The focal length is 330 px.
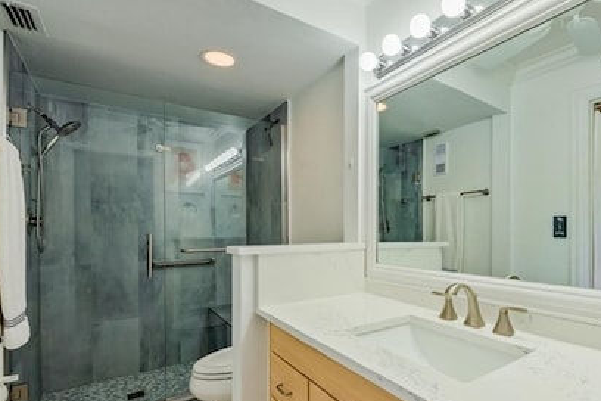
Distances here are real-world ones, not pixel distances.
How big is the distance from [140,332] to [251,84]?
200 cm

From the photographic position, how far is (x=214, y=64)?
2.00 m

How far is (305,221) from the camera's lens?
7.21 feet

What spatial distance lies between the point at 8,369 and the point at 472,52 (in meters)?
2.52

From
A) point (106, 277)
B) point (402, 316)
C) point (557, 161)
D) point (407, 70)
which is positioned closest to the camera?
point (557, 161)

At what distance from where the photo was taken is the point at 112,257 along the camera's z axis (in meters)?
2.63

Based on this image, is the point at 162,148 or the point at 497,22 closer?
the point at 497,22

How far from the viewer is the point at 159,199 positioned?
9.00 ft

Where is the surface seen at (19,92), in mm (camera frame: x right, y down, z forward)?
(-1451, -552, 2013)

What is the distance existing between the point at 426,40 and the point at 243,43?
89cm

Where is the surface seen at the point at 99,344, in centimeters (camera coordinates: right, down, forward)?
(-142, 105, 250)

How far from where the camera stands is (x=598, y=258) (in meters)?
0.82

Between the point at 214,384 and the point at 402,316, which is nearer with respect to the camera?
the point at 402,316

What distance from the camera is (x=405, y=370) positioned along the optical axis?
70cm

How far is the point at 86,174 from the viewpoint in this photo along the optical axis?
259 centimetres

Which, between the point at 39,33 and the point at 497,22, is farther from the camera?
the point at 39,33

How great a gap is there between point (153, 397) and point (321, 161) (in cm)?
185

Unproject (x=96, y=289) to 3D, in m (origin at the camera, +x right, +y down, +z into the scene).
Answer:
(-1.44, 0.66, 2.55)

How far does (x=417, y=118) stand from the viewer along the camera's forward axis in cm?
149

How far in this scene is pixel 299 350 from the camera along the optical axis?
3.54 ft

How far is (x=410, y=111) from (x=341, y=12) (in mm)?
606

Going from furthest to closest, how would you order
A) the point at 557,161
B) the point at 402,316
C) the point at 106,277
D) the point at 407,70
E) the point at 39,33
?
1. the point at 106,277
2. the point at 39,33
3. the point at 407,70
4. the point at 402,316
5. the point at 557,161

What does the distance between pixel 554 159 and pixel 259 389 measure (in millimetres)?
1367
